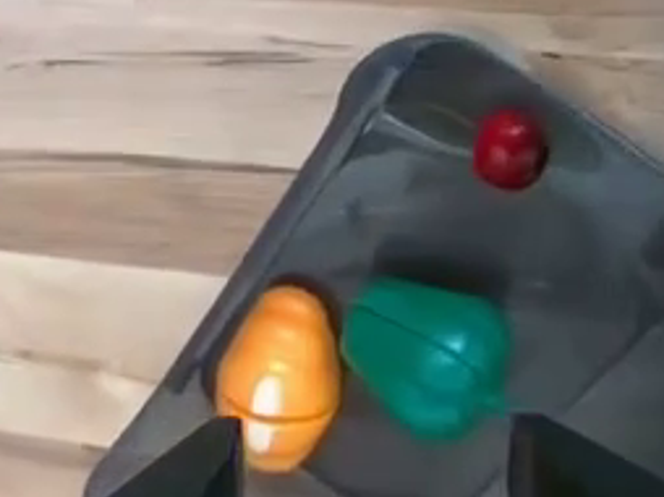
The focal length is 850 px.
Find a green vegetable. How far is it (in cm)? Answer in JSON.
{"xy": [427, 359], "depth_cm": 26.5}
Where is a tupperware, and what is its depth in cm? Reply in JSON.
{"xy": [644, 278], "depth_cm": 28.4}
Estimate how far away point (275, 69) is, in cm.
28.2
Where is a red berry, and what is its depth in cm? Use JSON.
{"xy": [505, 147], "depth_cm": 25.2}
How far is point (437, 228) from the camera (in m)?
0.29
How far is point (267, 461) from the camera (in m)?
0.31
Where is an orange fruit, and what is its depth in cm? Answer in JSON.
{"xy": [278, 380], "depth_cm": 29.2}
